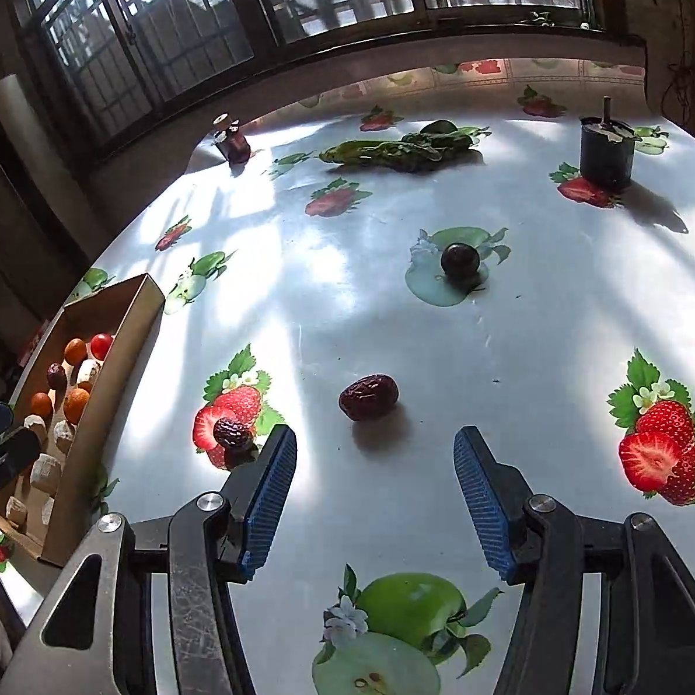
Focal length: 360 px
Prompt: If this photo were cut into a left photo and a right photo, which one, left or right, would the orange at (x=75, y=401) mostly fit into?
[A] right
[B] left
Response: B

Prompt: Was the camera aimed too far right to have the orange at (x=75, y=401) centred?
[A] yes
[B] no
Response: A

